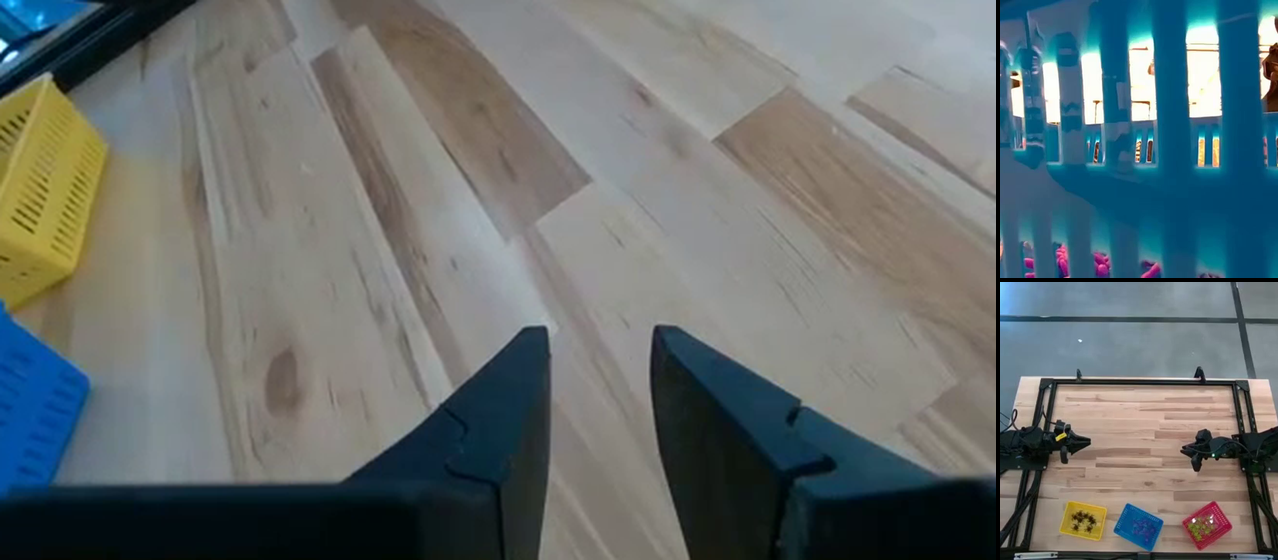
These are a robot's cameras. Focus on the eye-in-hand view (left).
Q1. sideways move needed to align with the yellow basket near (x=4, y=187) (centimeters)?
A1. left: 31.3

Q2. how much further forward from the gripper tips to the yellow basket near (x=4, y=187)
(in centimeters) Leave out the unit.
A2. 24.0

